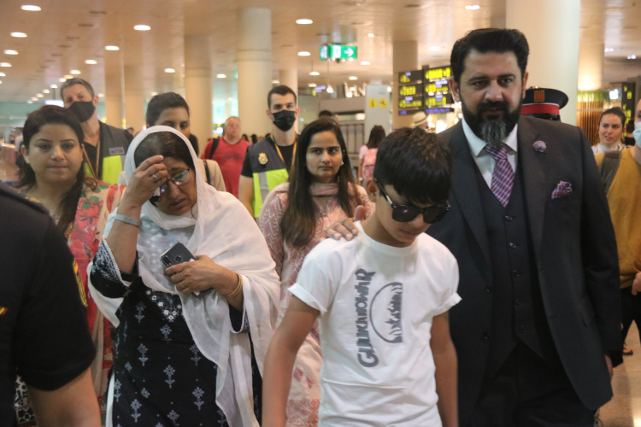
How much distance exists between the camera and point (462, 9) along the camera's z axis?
1461 cm

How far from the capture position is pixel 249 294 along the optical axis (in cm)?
281

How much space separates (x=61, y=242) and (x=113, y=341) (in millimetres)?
1985

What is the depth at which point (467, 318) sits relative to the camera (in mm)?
2332

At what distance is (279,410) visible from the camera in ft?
6.41

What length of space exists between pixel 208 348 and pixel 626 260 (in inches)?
108

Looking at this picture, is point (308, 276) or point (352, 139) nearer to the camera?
point (308, 276)

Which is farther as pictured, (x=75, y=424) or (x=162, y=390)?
(x=162, y=390)

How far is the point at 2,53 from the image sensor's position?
21281 millimetres

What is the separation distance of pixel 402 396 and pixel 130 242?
123 cm

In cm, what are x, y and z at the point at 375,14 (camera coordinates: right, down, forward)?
(118, -425, 1512)

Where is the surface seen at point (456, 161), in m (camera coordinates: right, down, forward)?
(0.48, -0.18, 2.48)

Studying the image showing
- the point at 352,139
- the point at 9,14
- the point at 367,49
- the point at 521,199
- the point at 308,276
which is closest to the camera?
the point at 308,276

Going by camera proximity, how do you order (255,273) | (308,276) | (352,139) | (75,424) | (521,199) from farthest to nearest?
(352,139) → (255,273) → (521,199) → (308,276) → (75,424)

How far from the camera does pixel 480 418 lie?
2396 millimetres

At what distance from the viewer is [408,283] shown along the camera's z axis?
81.2 inches

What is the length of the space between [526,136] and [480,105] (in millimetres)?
218

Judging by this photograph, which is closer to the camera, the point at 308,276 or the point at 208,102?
the point at 308,276

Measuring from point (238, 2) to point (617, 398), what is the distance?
10.6 meters

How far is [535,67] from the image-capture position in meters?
6.12

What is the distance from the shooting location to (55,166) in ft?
11.4

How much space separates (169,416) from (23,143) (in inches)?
67.8

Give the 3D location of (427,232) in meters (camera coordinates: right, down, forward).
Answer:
(0.37, 0.07, 2.47)
